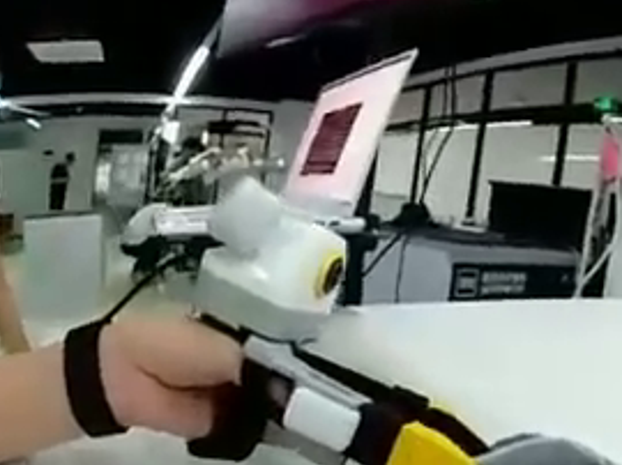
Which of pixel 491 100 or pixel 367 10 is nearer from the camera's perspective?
pixel 367 10

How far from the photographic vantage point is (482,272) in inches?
89.68

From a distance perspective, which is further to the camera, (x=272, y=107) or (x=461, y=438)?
(x=272, y=107)

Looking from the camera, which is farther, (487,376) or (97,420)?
(487,376)

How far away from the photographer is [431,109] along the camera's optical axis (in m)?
5.30

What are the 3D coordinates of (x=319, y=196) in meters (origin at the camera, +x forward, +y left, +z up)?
(0.722, -0.010, 0.052)

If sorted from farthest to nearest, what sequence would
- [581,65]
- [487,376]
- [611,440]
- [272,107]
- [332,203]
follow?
1. [272,107]
2. [581,65]
3. [332,203]
4. [487,376]
5. [611,440]

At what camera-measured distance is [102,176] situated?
19.660 feet

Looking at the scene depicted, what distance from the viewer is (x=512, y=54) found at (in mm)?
4282

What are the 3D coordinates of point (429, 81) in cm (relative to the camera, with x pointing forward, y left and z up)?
(539.5, -124.7, 178.1)

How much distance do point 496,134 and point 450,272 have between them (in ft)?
8.91

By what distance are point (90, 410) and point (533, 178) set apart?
424.7 centimetres

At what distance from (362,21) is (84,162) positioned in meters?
6.18

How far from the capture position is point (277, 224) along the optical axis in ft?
0.88

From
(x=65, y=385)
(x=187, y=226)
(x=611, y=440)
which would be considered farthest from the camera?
(x=187, y=226)

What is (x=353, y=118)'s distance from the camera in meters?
0.72

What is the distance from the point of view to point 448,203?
492.8 centimetres

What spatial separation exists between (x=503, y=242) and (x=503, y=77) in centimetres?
262.3

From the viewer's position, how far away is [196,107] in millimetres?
6598

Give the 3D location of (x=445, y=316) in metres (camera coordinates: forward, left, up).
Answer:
(0.689, -0.198, -0.123)

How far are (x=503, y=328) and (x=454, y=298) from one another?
65.12 inches

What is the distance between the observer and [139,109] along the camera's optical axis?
631.4 centimetres

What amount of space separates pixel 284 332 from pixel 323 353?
243 millimetres
